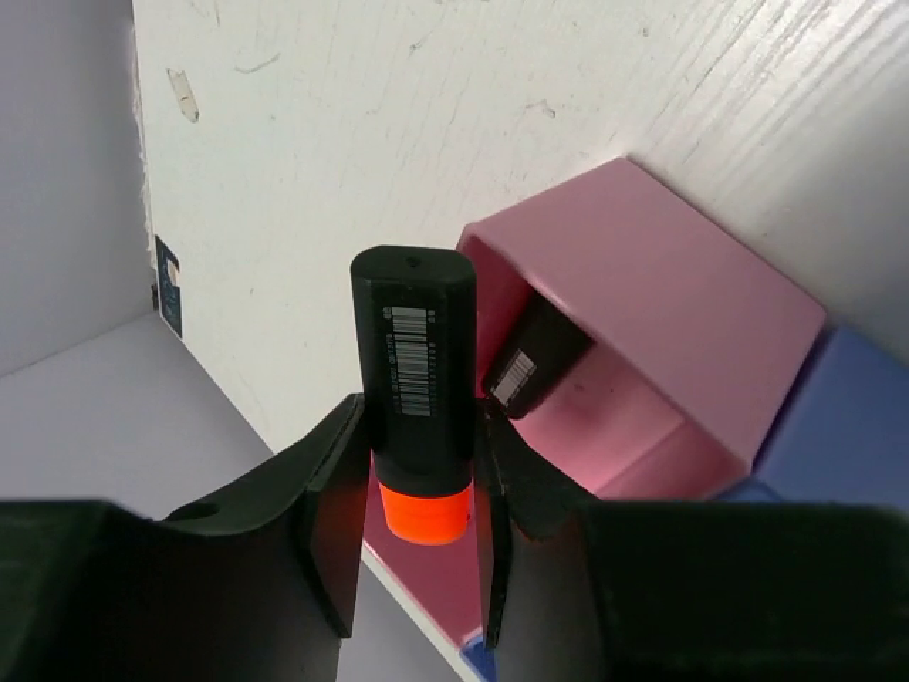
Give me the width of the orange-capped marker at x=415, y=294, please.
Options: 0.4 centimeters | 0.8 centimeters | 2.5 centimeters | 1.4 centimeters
2.5 centimeters
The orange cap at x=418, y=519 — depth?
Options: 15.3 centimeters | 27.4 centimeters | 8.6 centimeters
15.3 centimeters
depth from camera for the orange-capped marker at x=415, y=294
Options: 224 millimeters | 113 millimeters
113 millimeters
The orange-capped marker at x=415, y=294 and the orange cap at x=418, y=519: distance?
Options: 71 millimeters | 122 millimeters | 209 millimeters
71 millimeters
